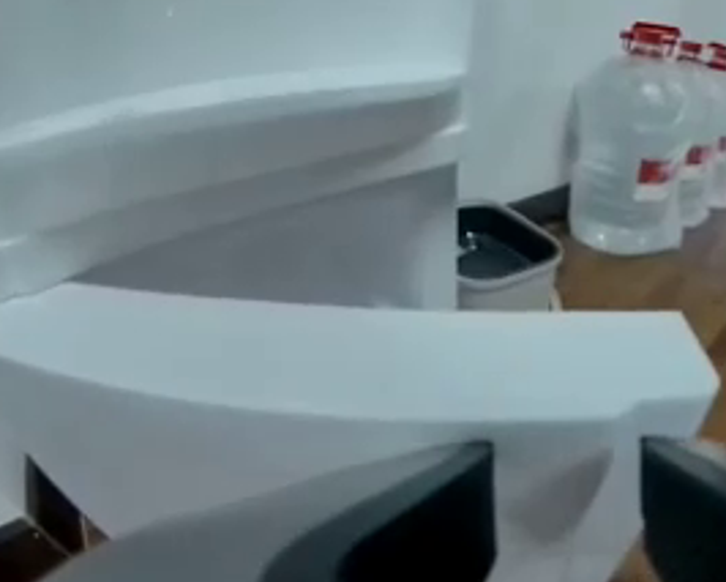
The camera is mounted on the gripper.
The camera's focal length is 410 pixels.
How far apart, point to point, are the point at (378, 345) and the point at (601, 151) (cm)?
approx 83.3 centimeters
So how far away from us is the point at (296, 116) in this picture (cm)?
Its depth is about 16.6 centimeters.
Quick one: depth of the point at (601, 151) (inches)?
28.6 inches or so.
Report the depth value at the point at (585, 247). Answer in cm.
Maybe 82.2 centimeters.
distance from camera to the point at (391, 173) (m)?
The depth is 0.227 meters.
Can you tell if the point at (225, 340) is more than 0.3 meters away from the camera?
nope
